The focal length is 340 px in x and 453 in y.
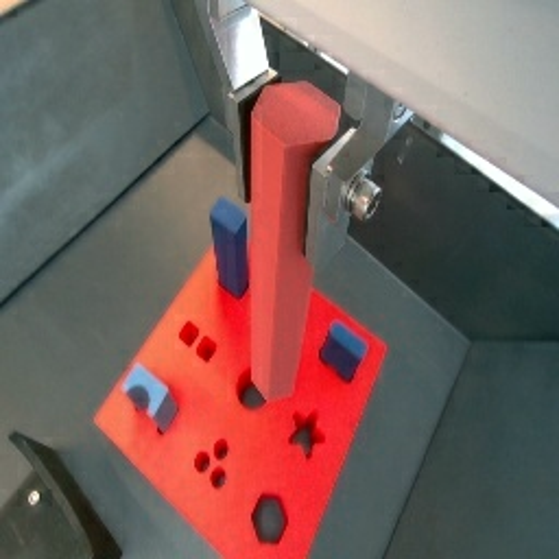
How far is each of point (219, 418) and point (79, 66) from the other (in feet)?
1.37

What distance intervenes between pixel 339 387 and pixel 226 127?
0.39 m

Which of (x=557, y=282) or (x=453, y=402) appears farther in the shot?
(x=453, y=402)

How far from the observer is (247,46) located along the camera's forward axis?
12.8cm

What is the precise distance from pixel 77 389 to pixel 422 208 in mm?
453

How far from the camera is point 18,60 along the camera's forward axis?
43.9 centimetres

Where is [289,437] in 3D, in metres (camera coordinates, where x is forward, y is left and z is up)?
(0.352, -0.017, -0.123)

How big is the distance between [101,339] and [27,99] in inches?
10.20

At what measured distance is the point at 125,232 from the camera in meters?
0.49

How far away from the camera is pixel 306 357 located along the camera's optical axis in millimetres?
384

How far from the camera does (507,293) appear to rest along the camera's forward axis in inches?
15.68

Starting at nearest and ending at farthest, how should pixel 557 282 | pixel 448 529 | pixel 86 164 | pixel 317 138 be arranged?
pixel 317 138 → pixel 448 529 → pixel 557 282 → pixel 86 164

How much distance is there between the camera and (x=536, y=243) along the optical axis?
0.35 m

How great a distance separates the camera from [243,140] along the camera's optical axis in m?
0.14

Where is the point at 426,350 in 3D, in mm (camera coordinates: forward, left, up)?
(449, -203, -71)

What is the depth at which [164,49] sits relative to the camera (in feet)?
1.78

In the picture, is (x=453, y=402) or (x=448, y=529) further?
(x=453, y=402)

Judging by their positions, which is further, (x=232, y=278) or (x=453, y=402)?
(x=453, y=402)

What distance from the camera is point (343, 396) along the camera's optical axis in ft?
1.21

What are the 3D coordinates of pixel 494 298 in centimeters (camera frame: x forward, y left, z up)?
(41.1, -26.9, -1.7)

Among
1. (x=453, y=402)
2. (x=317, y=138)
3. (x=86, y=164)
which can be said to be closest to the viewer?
(x=317, y=138)

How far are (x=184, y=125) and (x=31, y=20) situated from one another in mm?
218

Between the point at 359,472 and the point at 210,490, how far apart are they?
0.558ft
